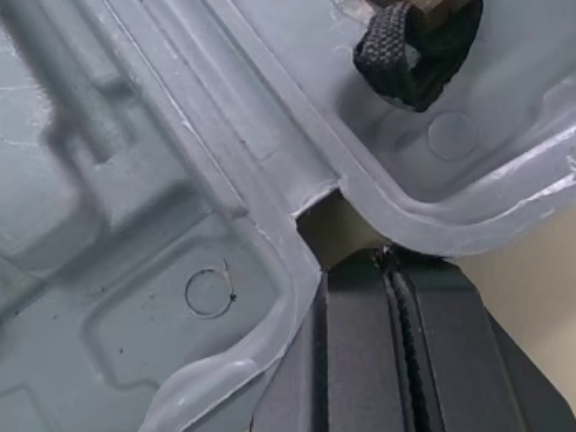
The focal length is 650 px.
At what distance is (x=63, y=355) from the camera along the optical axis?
10.8 cm

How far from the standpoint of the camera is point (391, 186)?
94 mm

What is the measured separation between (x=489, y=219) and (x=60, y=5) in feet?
0.262

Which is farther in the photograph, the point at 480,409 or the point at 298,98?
the point at 298,98

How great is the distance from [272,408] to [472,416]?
0.020m

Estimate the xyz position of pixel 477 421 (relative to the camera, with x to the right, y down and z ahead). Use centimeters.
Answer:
(1.8, 2.0, 6.2)

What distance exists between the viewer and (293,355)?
0.246 ft

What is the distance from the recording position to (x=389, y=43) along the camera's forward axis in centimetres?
8.1

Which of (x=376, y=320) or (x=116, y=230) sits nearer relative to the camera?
(x=376, y=320)

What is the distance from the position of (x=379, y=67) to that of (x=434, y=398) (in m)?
0.040

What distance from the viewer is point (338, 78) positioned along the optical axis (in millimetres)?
100

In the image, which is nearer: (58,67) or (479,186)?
(479,186)

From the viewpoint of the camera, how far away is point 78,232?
0.106 m

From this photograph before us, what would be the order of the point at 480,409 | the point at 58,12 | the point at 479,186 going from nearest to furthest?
the point at 480,409
the point at 479,186
the point at 58,12

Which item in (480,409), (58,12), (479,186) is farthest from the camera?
(58,12)

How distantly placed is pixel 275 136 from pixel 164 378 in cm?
4.3

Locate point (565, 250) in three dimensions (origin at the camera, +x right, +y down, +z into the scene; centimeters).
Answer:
(4.3, 0.5, 10.0)

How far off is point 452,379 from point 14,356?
7.4 cm

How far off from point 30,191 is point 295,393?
0.060 m

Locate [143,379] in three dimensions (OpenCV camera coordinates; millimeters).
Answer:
(-23, 26, 107)

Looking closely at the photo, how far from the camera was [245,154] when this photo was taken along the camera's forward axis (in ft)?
0.317

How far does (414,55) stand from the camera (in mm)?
100

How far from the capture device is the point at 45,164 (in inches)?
4.19
